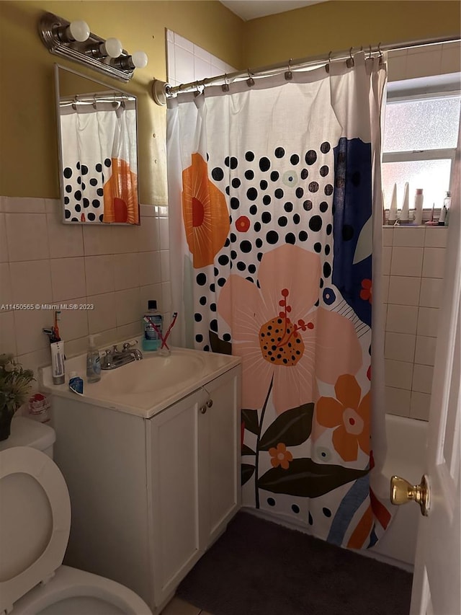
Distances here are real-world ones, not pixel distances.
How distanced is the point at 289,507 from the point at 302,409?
1.67ft

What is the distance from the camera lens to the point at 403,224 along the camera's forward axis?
7.99 feet

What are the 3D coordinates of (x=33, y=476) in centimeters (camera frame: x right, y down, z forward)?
(-59, 51, 133)

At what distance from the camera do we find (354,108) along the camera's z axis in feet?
5.55

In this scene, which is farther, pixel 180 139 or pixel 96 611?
pixel 180 139

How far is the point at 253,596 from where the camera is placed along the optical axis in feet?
5.69

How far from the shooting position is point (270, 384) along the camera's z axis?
2.07 m

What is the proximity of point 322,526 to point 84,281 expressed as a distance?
1.53m

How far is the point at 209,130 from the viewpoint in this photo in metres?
2.04

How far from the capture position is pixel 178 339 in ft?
7.48

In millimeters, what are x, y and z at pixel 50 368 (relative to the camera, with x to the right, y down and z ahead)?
(-686, 230, 1681)

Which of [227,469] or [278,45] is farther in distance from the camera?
[278,45]

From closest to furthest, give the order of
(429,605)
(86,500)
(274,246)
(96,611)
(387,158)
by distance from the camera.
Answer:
1. (429,605)
2. (96,611)
3. (86,500)
4. (274,246)
5. (387,158)

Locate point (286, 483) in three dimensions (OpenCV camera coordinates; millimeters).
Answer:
(267, 840, 2113)

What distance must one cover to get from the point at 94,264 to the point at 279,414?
107cm

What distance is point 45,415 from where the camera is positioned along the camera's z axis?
164cm

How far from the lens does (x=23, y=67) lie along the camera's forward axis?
1510 millimetres

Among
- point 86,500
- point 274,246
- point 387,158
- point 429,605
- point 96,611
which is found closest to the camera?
point 429,605

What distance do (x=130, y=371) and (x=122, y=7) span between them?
1547mm

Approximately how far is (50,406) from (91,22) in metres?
1.50

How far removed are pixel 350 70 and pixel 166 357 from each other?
1.42 m

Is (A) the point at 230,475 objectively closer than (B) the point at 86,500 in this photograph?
No

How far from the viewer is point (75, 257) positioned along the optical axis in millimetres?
1769
